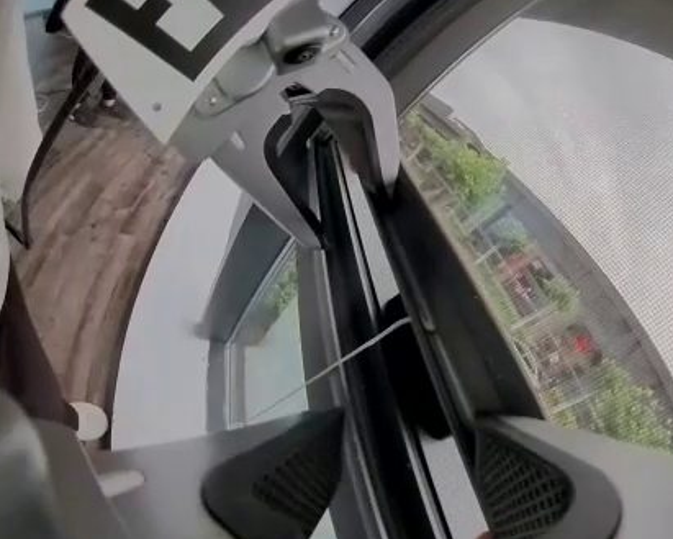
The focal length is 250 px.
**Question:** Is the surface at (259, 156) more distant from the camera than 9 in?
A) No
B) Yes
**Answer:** A) No

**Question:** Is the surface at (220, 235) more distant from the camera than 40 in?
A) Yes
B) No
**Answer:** A) Yes

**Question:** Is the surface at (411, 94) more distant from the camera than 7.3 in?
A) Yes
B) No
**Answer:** A) Yes

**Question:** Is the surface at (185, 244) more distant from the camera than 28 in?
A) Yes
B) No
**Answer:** A) Yes

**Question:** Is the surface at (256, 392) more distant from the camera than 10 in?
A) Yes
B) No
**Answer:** A) Yes

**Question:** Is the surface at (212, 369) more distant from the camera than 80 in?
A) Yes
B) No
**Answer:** B) No

